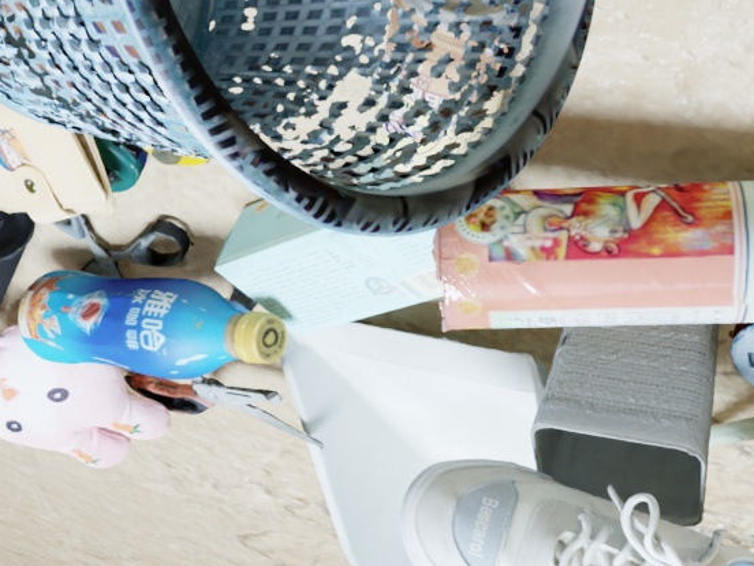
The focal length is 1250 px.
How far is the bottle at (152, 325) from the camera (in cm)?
80.8
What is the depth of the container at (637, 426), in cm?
69.6
